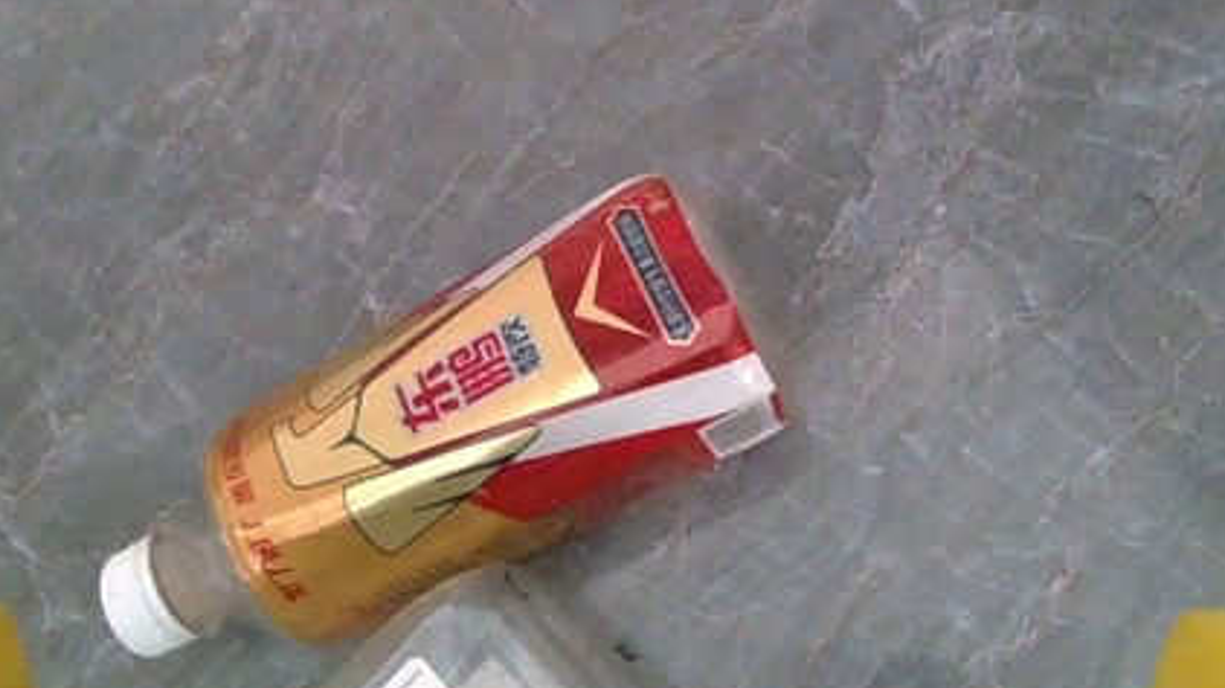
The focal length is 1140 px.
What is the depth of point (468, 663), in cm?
25.5
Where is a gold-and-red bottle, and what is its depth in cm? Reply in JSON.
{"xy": [590, 373], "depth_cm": 26.1}
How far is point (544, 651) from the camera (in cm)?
25.4
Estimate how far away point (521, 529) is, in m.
0.274
